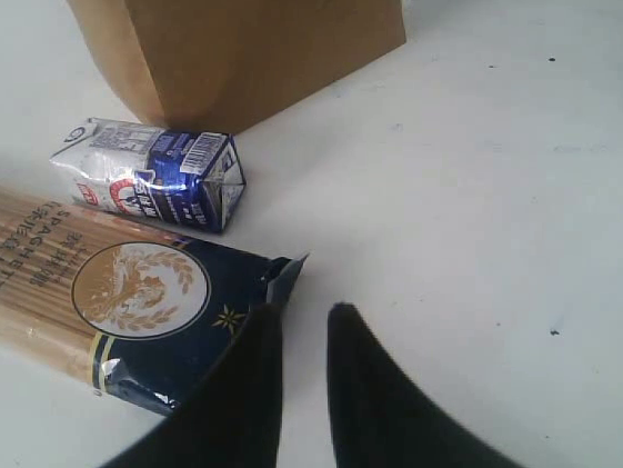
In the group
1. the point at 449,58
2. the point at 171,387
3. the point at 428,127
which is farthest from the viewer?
the point at 449,58

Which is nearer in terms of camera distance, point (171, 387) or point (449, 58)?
point (171, 387)

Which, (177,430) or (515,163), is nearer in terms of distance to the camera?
(177,430)

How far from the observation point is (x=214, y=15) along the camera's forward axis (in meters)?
0.31

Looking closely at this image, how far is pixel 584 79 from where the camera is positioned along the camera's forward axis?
380mm

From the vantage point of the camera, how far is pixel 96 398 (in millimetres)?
258

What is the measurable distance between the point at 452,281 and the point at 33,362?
0.698ft

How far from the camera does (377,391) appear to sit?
8.3cm

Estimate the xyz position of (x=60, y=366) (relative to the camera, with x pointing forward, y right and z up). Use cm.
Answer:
(25.6, -11.6, -6.1)

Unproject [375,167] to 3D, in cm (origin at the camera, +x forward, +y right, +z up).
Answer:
(34.4, 4.1, 4.2)

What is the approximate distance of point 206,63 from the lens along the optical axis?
0.33 m

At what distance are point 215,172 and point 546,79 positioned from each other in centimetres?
24.8

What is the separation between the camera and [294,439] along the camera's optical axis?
23.4 centimetres

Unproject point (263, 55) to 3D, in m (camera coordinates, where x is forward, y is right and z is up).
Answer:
(0.352, -0.031, 0.117)

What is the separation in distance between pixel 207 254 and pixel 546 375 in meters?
0.16

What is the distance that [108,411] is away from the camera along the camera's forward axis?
253mm

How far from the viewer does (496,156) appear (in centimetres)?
33.7

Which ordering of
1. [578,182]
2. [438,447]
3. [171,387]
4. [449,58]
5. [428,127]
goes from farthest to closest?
[449,58] → [428,127] → [578,182] → [171,387] → [438,447]

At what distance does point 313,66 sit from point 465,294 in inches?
7.91

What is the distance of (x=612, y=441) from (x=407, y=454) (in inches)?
7.59

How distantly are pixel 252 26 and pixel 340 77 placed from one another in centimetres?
9.9

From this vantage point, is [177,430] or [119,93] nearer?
[177,430]

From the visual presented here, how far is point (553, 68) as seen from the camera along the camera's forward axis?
394mm
